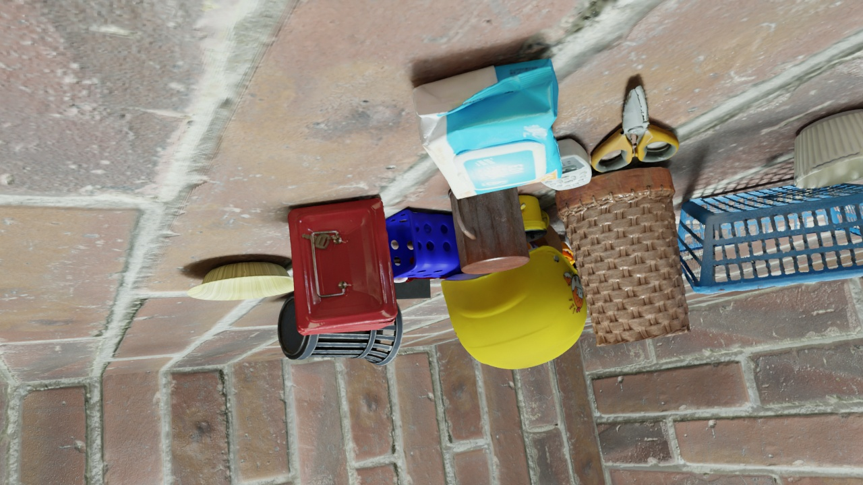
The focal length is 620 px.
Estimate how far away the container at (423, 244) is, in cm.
88.1
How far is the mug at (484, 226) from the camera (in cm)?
76.9
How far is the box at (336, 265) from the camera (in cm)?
80.2
